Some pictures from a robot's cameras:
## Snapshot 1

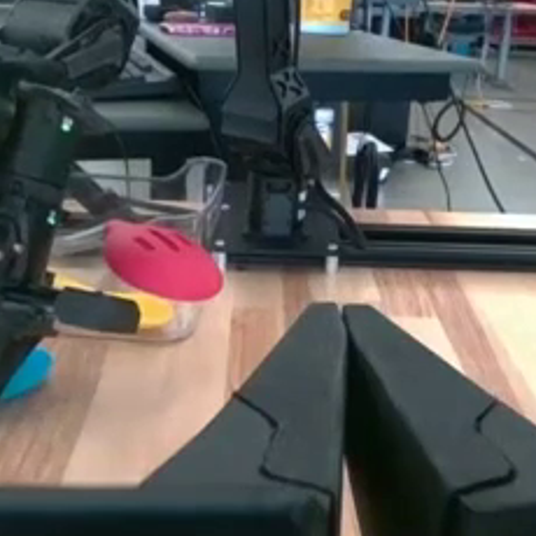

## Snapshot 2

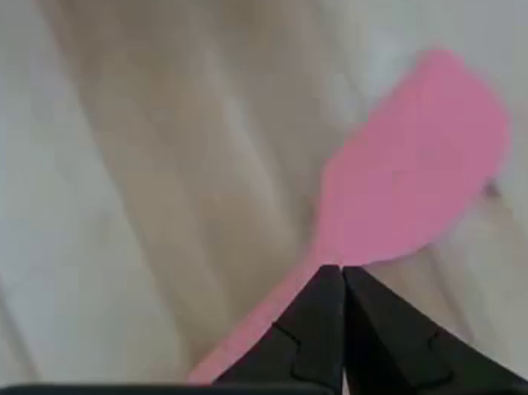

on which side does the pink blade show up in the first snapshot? left
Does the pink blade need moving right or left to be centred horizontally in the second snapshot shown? left
